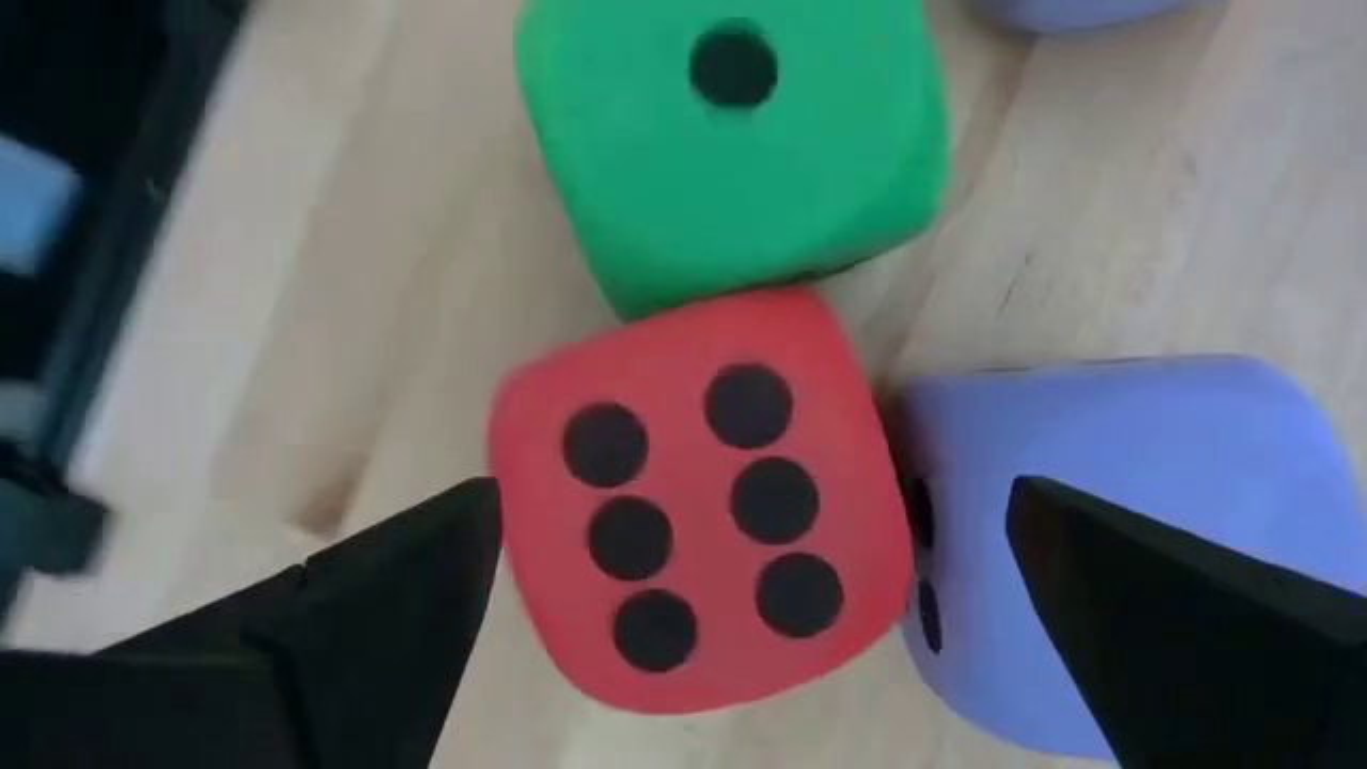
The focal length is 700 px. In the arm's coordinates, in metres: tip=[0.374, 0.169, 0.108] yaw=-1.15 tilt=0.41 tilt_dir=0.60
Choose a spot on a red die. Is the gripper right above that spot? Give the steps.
Red die: at (695, 503)
Going straight down, the gripper lands at: (751, 492)
Offset right in the picture: about -0.011 m
Offset up in the picture: about -0.002 m
Picture right, in the arm's axes = (cos(yaw), sin(yaw)) = (cos(-1.15), sin(-1.15)) = (0.408, -0.913)
Picture up, in the arm's axes = (-sin(yaw), cos(yaw)) = (0.913, 0.408)
Move = offset right * picture right + offset up * picture up = -0.011 * (0.408, -0.913) + (-0.002) * (0.913, 0.408) = (-0.006, 0.009) m
Goal = tip + move = (0.374, 0.169) + (-0.006, 0.009) = (0.368, 0.178) m
Distance to move = sqrt((-0.006)^2 + 0.009^2) = 0.011 m
Lined up (within 0.02 m)? 0.011 < 0.02, so yes
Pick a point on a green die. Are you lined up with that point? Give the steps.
Green die: at (727, 137)
Going straight down, the gripper lands at: (751, 492)
Offset right in the picture: about -0.005 m
Offset up in the picture: about 0.067 m
Picture right, in the arm's axes = (cos(yaw), sin(yaw)) = (cos(-1.15), sin(-1.15)) = (0.408, -0.913)
Picture up, in the arm's axes = (-sin(yaw), cos(yaw)) = (0.913, 0.408)
Move = offset right * picture right + offset up * picture up = -0.005 * (0.408, -0.913) + 0.067 * (0.913, 0.408) = (0.059, 0.032) m
Goal = tip + move = (0.374, 0.169) + (0.059, 0.032) = (0.433, 0.201) m
Distance to move = sqrt(0.059^2 + 0.032^2) = 0.067 m
Lined up (within 0.02 m)? 0.067 >= 0.02, so no
